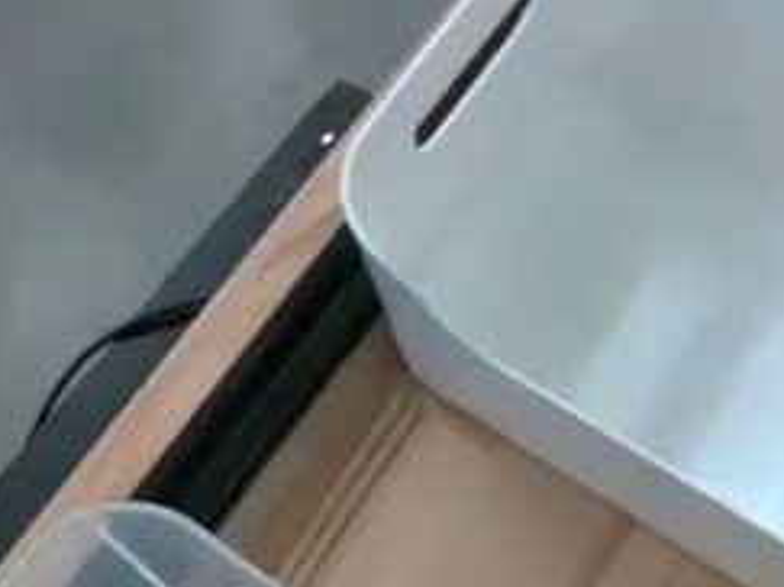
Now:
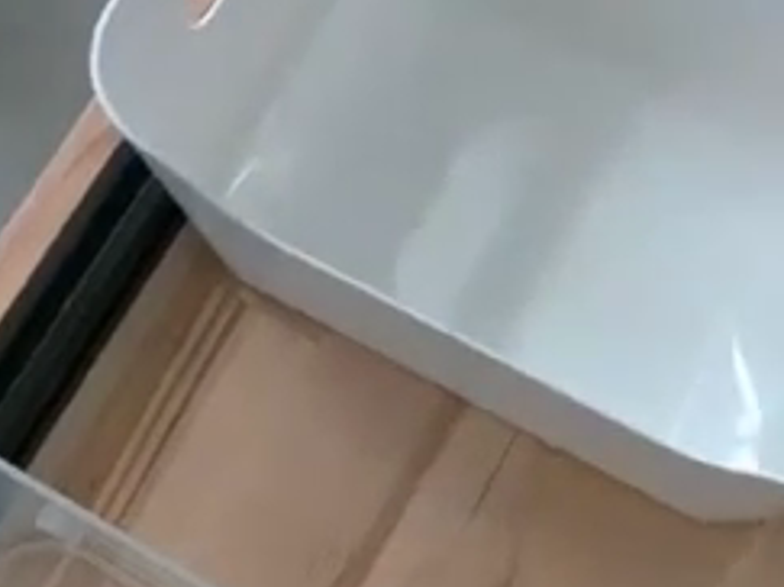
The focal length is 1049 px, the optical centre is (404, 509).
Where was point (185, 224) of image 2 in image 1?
[379, 324]
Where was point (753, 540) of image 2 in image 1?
out of view
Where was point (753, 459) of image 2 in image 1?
out of view
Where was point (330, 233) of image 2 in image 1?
[513, 347]
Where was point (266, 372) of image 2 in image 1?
[440, 480]
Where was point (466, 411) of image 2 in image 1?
[635, 531]
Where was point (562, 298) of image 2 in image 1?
[737, 428]
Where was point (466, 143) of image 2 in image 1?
[649, 271]
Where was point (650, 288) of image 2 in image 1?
out of view
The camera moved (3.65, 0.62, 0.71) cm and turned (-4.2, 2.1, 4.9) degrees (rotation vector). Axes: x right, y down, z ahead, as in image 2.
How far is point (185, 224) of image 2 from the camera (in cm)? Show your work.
Match in image 1: (379, 324)
Lens distortion: small
Corrected for the turn = (379, 324) rotated by (4.2, -2.1, -4.9) degrees = (320, 248)
Parallax in x = 320 - 185 = 135 px
Pixels from centre = 320 - 404 = -84 px
Depth = (focal length * move right - pixels from centre * move ahead) / parallax = (1049 * 3.65 - (-84) * 0.71) / 135 = (3828.85 - (-59.64)) / 135 = 3888.49 / 135 = 28.8 cm
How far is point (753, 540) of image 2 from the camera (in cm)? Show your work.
Match in image 1: out of view, so can't triangulate
Estimated depth: about 27.8 cm
